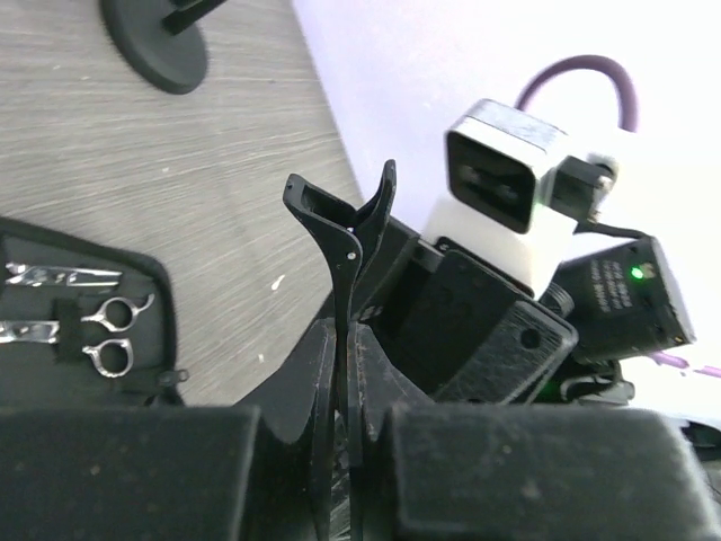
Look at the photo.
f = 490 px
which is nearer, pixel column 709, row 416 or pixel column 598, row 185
pixel column 598, row 185
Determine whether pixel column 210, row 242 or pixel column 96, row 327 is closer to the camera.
pixel column 96, row 327
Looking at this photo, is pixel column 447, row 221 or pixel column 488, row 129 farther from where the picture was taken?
pixel column 447, row 221
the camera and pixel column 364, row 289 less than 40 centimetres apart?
yes
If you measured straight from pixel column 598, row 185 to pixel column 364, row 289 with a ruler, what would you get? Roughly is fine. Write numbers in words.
ten centimetres
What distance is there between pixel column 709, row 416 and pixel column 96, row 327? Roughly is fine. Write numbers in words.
forty-five centimetres
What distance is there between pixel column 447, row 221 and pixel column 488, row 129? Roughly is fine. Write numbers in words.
five centimetres
